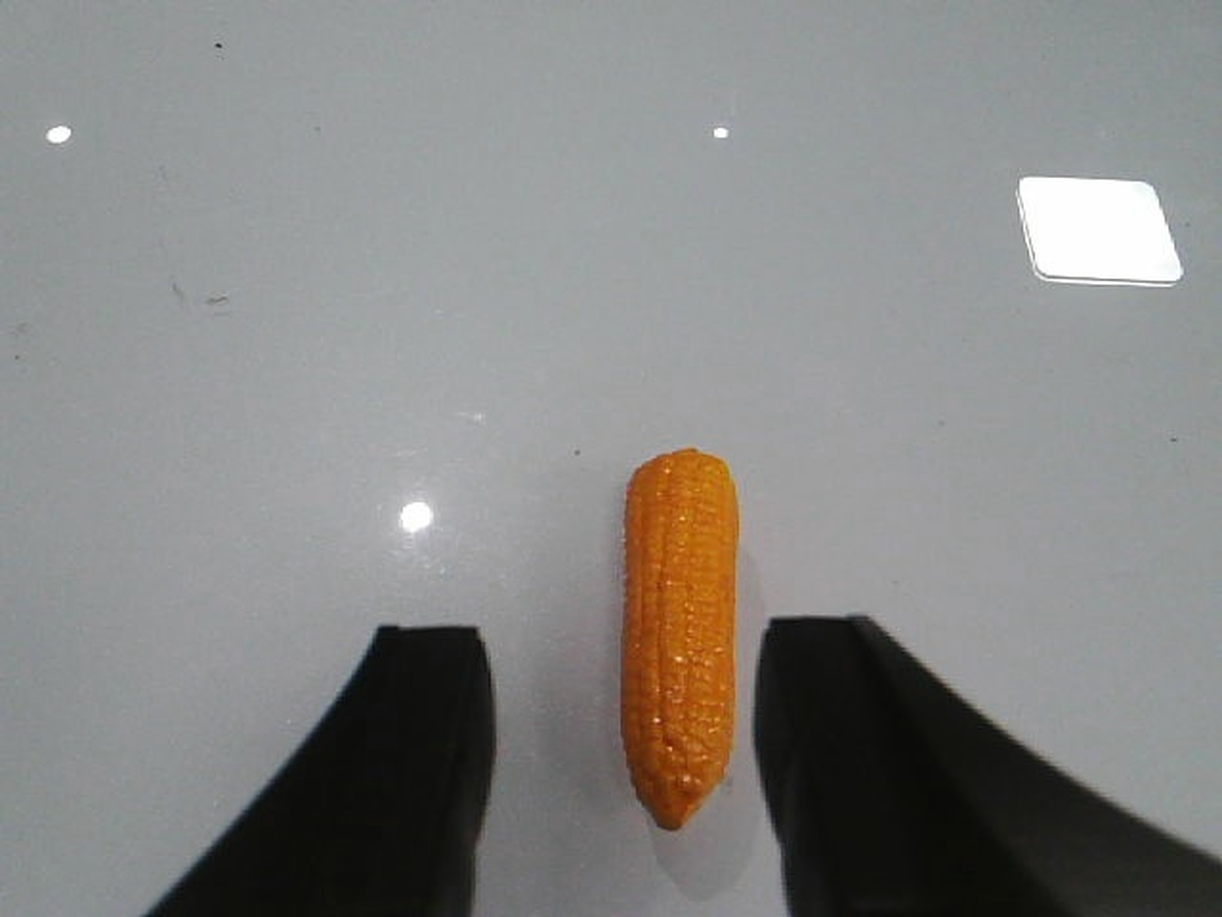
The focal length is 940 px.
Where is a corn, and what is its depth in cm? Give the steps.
Location: (680, 526)
Opposite edges: (675, 828), (683, 452)
Size in the image = sqrt((683 - 675)**2 + (828 - 452)**2) = 376 px
True size ~ 13.4 cm
Depth = focal length * true size / size in the image = 940 * 13.4 / 376 = 33.5 cm
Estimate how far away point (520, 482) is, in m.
0.402
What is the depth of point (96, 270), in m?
0.478
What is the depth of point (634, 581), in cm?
33.8
